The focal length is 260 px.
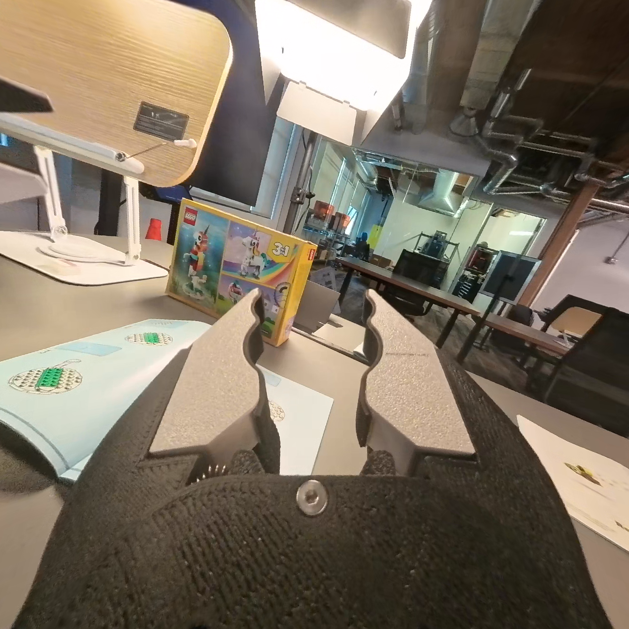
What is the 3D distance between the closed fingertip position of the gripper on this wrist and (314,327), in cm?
36.0

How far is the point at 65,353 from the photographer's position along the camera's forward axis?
21.1cm

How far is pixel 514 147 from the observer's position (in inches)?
150.07

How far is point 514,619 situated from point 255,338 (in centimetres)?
9.0

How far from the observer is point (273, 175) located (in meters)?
4.742

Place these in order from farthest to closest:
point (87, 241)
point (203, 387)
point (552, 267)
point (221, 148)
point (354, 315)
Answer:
point (552, 267) > point (354, 315) > point (221, 148) > point (87, 241) > point (203, 387)

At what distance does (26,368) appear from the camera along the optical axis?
0.609ft

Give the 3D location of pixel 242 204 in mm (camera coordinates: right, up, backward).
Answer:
(-1173, 1787, -4304)

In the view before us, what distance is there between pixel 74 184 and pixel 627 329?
3.662 m

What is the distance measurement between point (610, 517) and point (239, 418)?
1.252ft

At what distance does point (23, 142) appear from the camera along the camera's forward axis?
193.8cm

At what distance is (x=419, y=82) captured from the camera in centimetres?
303.1

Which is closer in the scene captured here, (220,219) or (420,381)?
(420,381)

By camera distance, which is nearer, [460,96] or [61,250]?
[61,250]

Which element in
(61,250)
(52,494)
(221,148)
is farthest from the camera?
(221,148)

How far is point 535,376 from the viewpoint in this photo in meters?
1.732

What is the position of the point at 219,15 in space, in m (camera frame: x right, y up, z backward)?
(-0.485, 1.523, -1.346)

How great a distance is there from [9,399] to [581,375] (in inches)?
88.03

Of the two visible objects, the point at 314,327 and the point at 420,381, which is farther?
the point at 314,327

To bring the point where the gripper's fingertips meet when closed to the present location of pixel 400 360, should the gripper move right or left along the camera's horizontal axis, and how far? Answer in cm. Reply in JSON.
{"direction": "right", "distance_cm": 2.9}

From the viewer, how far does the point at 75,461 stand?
148 millimetres

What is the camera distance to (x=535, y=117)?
138.55 inches

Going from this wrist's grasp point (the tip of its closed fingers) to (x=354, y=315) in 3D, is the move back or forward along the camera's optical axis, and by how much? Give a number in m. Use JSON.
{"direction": "forward", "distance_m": 3.340}

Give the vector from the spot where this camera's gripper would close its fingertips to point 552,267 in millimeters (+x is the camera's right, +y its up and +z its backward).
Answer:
(3654, 713, -3898)

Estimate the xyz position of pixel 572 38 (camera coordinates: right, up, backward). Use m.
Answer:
(2.592, 2.773, -2.655)

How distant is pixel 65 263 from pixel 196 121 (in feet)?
0.896

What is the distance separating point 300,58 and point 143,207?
9.965ft
